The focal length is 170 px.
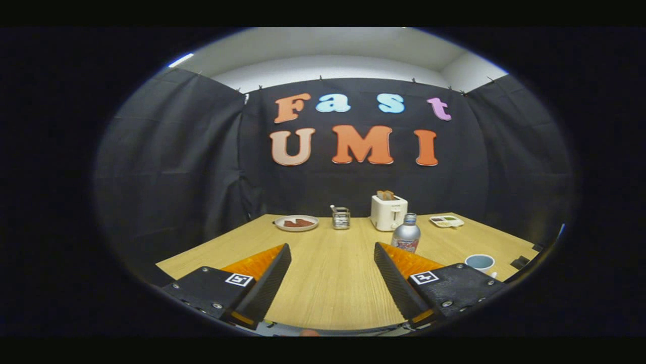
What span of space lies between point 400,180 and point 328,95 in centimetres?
77.8

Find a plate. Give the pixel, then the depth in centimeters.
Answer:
(297,223), 75.0 centimeters

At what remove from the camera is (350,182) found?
0.974m

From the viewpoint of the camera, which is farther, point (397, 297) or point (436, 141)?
point (436, 141)

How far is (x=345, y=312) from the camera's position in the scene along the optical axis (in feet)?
0.743

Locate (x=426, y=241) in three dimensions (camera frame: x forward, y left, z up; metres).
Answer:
(0.489, -0.359, -0.217)

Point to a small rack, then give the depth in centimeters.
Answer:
(341, 218), 69.8 centimeters

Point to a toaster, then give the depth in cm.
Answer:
(388, 212), 61.0 cm

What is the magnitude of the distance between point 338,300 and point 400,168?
2.779 feet

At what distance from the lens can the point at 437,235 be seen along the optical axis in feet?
1.715

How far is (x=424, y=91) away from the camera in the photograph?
2.603 feet

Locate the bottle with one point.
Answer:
(406, 233)

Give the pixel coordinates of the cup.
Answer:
(479,262)

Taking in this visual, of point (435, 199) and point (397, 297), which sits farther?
point (435, 199)

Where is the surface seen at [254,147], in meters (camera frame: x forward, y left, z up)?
(1.081, 0.522, 0.338)

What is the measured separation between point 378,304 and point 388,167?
0.822 meters

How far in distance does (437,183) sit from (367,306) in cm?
89.3

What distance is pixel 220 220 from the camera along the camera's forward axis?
0.940 metres

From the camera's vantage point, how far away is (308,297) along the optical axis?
275 mm

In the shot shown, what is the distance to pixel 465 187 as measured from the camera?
0.779 meters

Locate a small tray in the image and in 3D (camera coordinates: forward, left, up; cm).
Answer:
[446,220], at (64.8, -59.4, -18.1)

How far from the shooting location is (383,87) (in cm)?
85.9
